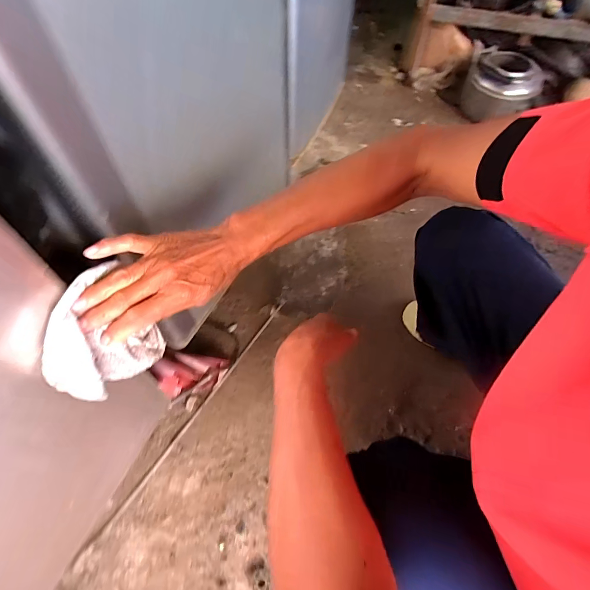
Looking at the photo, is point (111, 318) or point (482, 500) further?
point (111, 318)

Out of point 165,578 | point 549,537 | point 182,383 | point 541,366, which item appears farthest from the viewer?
point 182,383

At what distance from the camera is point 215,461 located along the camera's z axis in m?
0.591

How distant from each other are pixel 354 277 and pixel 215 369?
402 mm

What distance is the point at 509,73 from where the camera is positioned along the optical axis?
3.592 ft

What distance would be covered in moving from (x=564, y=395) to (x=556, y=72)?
5.297 feet

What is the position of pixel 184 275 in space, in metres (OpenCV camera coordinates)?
(-0.105, -0.018, 0.315)

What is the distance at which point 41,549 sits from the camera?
397 mm

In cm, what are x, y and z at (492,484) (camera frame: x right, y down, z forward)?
(13.6, 13.1, 22.8)

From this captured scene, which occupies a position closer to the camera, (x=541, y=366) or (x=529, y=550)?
(x=529, y=550)

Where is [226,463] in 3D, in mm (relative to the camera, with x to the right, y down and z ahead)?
(-123, 301, 590)

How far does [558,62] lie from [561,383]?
158.4 centimetres

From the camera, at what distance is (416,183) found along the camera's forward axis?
33.0 cm

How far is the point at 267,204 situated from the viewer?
34.3 cm

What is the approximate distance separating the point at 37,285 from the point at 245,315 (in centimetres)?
48.3

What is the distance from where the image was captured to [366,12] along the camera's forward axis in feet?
6.580

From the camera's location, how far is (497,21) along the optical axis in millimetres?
1105

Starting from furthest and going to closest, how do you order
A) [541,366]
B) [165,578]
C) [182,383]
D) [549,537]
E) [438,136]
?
1. [182,383]
2. [165,578]
3. [438,136]
4. [541,366]
5. [549,537]

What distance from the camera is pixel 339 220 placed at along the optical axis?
0.345m

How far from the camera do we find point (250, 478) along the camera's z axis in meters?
0.578

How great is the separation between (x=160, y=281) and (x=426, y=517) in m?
0.334

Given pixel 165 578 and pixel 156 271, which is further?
pixel 165 578

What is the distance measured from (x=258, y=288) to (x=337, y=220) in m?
0.452
